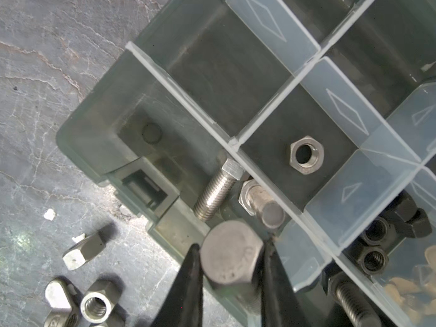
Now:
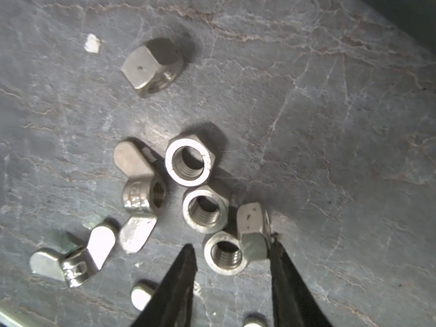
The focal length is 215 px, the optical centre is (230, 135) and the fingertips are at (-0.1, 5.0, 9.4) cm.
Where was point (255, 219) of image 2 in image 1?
out of view
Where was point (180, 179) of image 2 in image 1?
[88, 317]
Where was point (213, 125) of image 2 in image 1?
[119, 278]
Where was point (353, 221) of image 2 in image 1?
out of view
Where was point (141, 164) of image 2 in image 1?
[64, 299]
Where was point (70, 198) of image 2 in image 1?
[0, 312]
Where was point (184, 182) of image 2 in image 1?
[90, 320]
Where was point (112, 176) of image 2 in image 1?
[40, 300]
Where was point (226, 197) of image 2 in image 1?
out of view
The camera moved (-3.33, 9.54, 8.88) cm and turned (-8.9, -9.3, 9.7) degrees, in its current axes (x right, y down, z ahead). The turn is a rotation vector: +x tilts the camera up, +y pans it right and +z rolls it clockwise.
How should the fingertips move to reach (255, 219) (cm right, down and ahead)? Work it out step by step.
Match in image 1: out of view, so can't triangulate
Depth ≈ 9.7 cm
Right of the camera ≈ 1.1 cm
Down from the camera ≈ 3.6 cm
Offset = (right, down, depth) - fingertips = (1.1, 3.6, 9.7) - (-0.1, 5.0, 9.4) = (1.2, -1.4, 0.3) cm
Between the fingers? maybe
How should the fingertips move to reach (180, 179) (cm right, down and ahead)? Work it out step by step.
Match in image 1: (88, 317)
Lens distortion: small, but non-square pixels can throw off triangulation
Depth ≈ 10.5 cm
Right of the camera ≈ -2.5 cm
Down from the camera ≈ 2.0 cm
Offset = (right, down, depth) - fingertips = (-2.5, 2.0, 10.5) - (-0.1, 5.0, 9.4) = (-2.4, -3.0, 1.1) cm
Between the fingers? no
